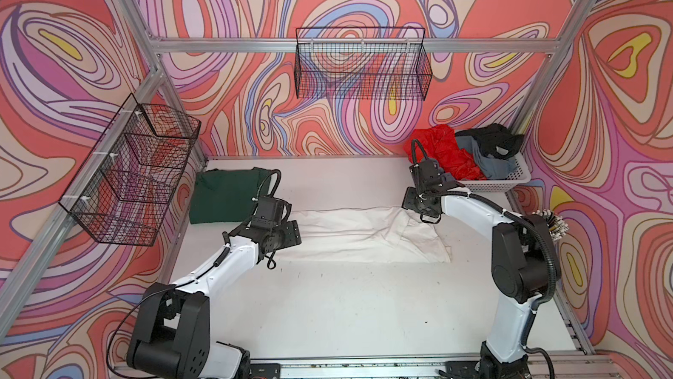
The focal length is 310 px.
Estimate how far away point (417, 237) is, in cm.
99.5
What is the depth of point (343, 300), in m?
0.88
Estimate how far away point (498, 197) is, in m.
1.12
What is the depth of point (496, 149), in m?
1.16
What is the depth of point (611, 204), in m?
0.76
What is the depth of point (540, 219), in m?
0.54
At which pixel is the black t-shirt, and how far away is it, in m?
(496, 142), 1.135 m
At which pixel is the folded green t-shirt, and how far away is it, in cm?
(213, 199), 108.7 cm
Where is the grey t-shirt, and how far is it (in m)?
(492, 167), 1.076 m
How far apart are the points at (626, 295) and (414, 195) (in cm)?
54.2
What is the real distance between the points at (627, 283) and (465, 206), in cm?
45.4
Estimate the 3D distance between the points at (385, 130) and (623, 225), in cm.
74.7
